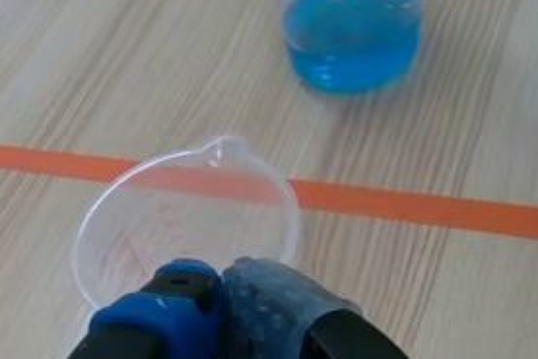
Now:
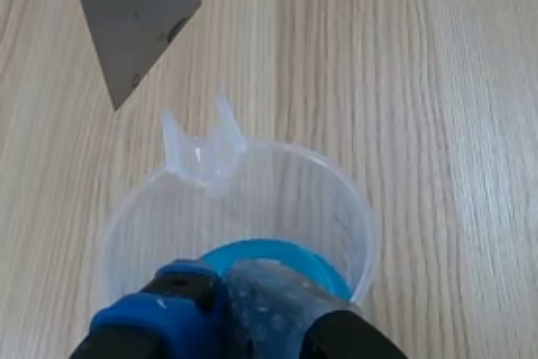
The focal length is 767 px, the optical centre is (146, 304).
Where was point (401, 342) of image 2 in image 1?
[450, 59]
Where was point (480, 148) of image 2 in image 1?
out of view
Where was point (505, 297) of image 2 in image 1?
[534, 42]
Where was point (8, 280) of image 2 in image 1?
[194, 10]
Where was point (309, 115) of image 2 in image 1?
out of view
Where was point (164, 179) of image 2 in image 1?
out of view
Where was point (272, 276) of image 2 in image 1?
on the gripper
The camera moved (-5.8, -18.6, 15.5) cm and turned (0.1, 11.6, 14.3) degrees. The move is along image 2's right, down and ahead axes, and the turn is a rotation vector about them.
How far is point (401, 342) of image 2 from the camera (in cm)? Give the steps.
Same point in image 1: (450, 59)
Lens distortion: small
Without the rotation = (450, 59) rotated by (-0.1, -11.6, -14.3) degrees = (218, 27)
Shift in y = 27 − 342 = -315 px
Pixels from centre = 27 − 304 = -277 px
Depth = (focal length × move down − pixels from centre × move ahead) ÷ shift = (767 × (-18.6) − (-277) × 15.5) ÷ (-315) = (-14266.2 − (-4293.5)) ÷ (-315) = -9972.7 ÷ (-315) = 31.7 cm
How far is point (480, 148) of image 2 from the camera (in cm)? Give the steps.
Same point in image 1: out of view, so can't triangulate
Estimated depth ≈ 34.9 cm
